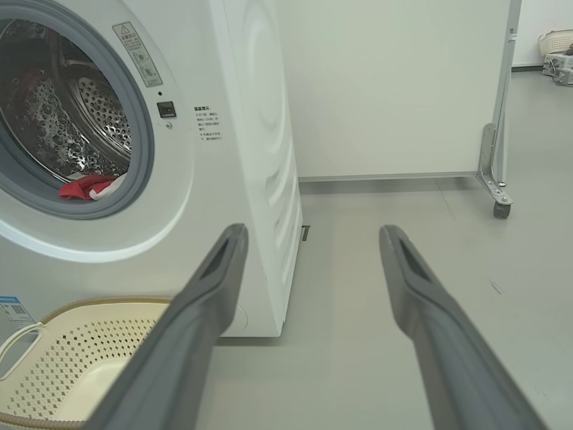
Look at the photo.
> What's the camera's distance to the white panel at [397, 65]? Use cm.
99.0 cm
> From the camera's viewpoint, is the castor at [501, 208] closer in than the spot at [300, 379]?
Nope
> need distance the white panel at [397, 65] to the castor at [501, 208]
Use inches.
20.6 in
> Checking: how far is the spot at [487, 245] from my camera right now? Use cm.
88.8 cm
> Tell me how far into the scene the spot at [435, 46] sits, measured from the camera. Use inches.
37.4 in
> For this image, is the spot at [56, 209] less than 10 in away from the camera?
Nope
